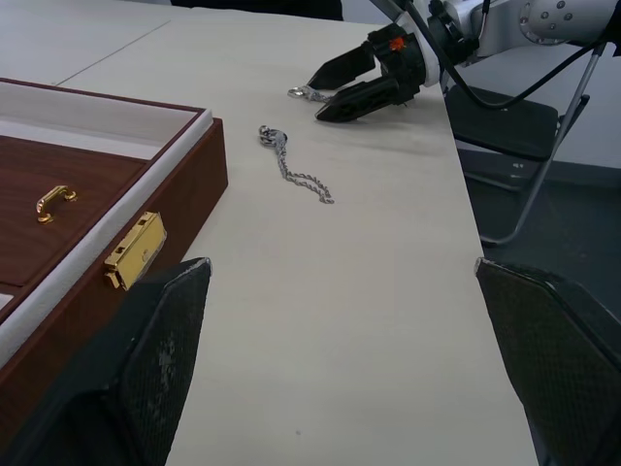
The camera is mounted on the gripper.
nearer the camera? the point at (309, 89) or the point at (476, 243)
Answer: the point at (476, 243)
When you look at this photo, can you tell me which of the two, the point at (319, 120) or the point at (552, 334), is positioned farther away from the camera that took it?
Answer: the point at (319, 120)
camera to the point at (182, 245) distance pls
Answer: 21.3 cm
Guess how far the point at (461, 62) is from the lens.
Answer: 35.0 cm
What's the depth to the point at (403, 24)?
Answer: 33.5 cm
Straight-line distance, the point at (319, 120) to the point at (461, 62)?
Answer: 14.0 cm
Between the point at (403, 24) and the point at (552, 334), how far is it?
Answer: 33.3 cm
